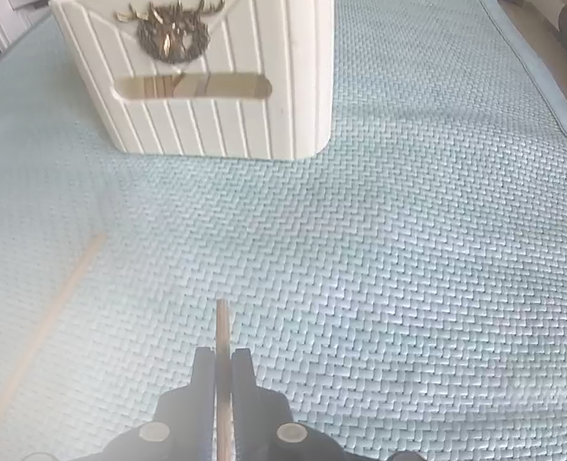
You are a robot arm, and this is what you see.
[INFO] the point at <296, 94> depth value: 8 inches
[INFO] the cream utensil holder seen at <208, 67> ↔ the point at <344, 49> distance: 8 inches
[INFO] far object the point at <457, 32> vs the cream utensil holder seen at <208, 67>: the point at <457, 32>
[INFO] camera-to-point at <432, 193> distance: 9 inches
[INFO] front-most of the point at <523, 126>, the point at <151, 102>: the point at <151, 102>
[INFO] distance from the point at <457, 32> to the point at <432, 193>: 11 inches
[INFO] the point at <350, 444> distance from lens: 6 inches
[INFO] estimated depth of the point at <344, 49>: 13 inches
